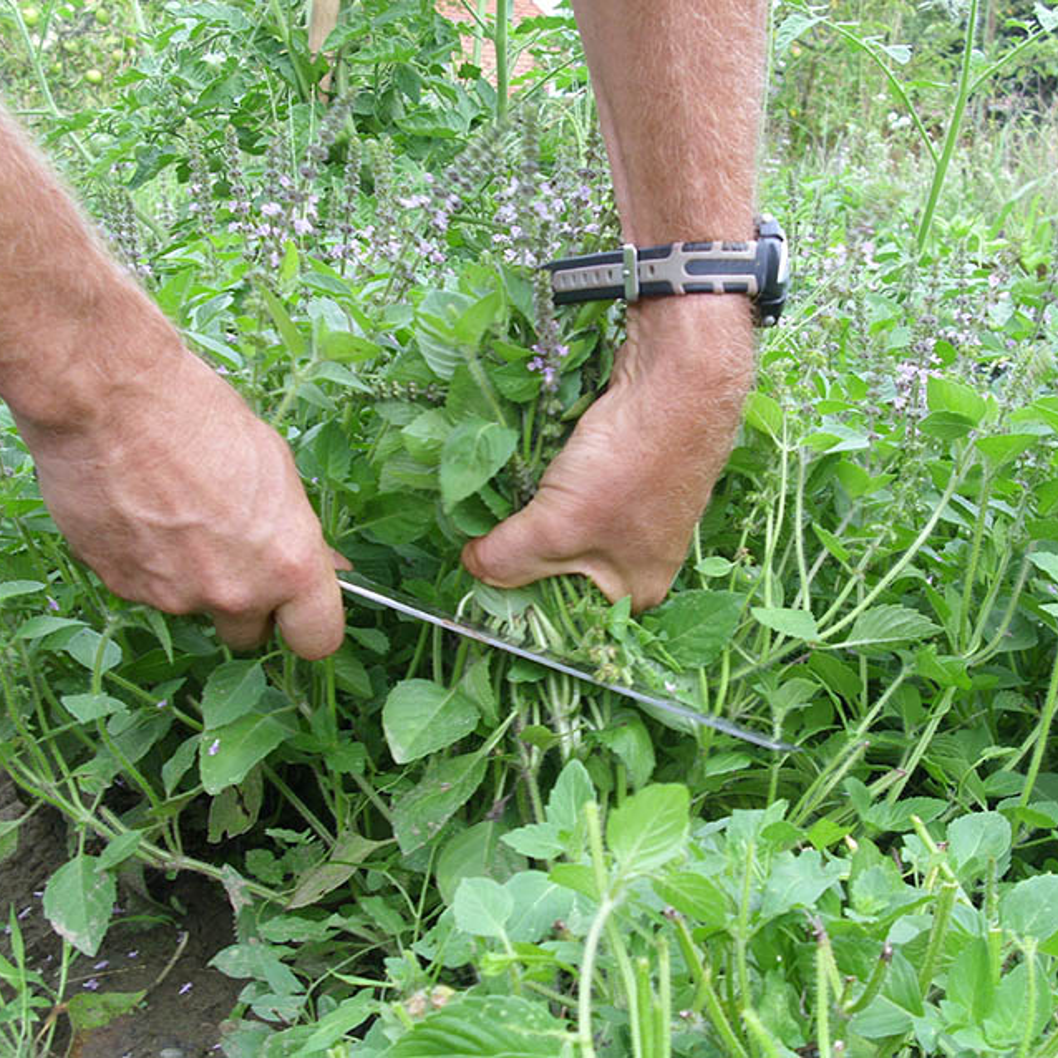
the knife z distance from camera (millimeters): 764
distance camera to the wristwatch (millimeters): 778
